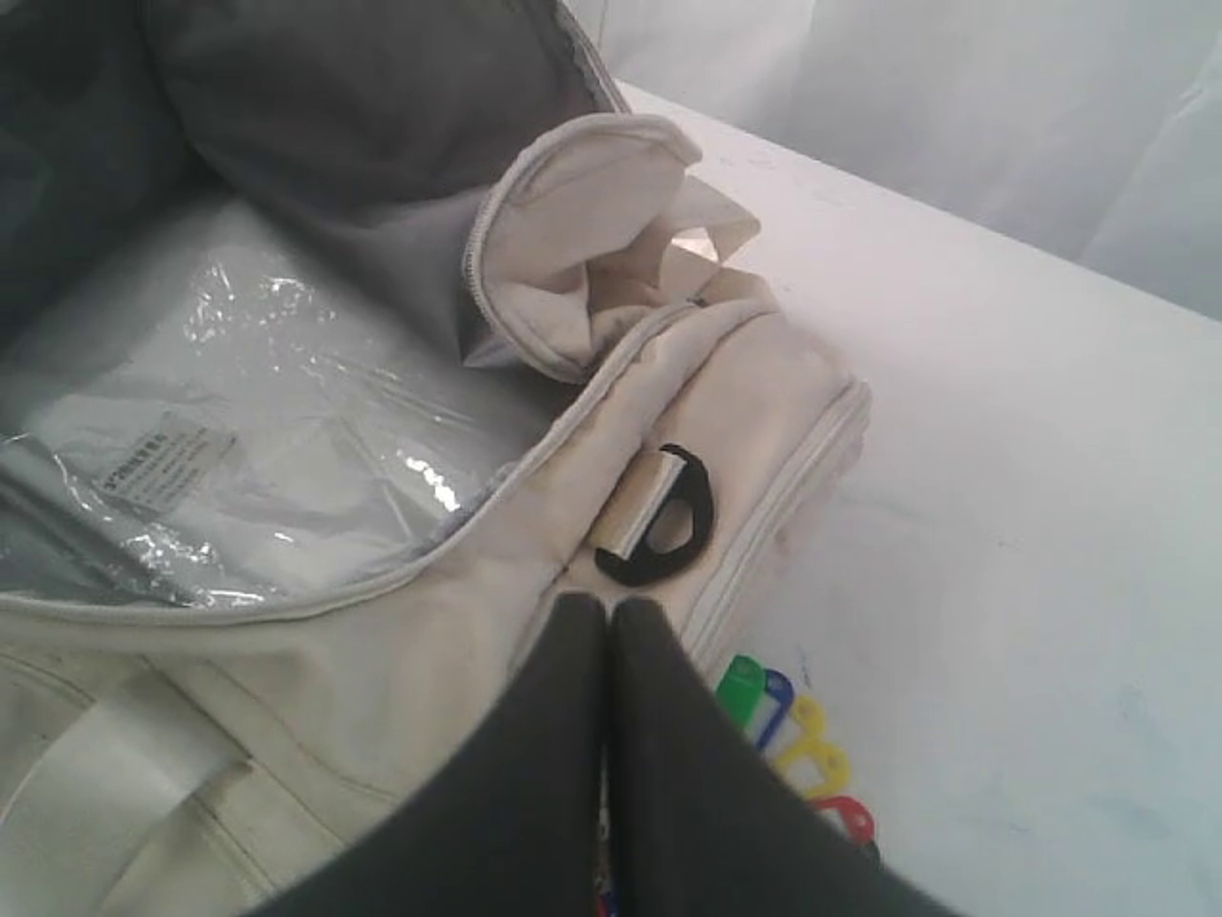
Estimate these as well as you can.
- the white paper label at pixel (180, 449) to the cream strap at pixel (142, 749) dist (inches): 5.9
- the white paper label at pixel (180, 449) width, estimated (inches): 1.6
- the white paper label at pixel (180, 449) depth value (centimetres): 37.2
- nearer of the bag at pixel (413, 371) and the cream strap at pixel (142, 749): cream strap
